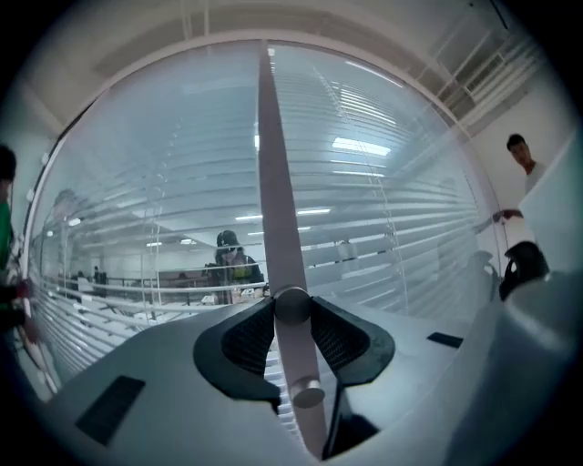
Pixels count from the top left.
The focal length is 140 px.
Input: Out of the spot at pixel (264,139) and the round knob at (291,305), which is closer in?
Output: the round knob at (291,305)
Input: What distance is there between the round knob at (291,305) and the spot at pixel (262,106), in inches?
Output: 8.7 inches
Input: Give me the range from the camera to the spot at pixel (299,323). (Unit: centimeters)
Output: 9.8 centimeters
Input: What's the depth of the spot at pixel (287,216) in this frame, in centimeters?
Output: 11.5 centimeters
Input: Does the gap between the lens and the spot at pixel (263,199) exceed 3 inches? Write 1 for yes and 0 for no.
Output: 1
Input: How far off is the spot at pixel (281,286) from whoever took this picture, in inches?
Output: 4.2 inches
